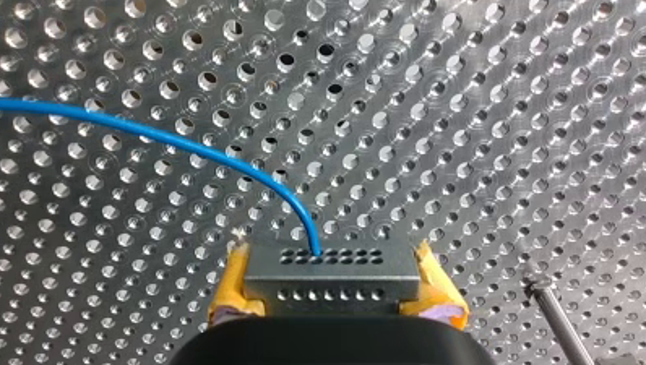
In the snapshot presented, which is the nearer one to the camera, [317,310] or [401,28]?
[317,310]

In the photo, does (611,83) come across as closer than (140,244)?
Yes

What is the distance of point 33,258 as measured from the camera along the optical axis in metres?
0.299

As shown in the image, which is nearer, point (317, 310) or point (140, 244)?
point (317, 310)

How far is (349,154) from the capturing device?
0.867 ft

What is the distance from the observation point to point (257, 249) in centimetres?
12.5

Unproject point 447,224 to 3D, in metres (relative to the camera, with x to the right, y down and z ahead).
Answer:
(0.073, 0.025, 0.287)

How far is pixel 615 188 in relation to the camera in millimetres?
276

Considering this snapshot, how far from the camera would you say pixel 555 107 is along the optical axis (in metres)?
0.252

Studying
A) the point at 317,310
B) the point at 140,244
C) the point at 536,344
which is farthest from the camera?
the point at 536,344

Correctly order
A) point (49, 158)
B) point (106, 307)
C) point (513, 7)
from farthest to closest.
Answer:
point (106, 307) > point (49, 158) > point (513, 7)

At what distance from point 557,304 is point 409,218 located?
0.350 feet

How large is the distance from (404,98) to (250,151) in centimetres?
8.5

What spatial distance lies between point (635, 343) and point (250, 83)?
12.37 inches

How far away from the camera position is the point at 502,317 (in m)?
0.324

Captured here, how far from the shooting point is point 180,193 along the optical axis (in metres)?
0.276

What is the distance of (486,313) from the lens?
0.323 m

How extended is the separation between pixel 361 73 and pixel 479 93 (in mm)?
61

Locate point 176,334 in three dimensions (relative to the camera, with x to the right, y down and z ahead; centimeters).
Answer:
(-10.0, 10.4, 33.1)

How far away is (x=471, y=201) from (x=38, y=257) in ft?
0.858

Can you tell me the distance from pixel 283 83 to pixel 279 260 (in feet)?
0.464

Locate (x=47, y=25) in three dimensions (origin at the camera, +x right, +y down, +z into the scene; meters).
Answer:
(-0.127, -0.073, 0.229)

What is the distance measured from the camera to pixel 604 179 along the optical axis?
0.895ft
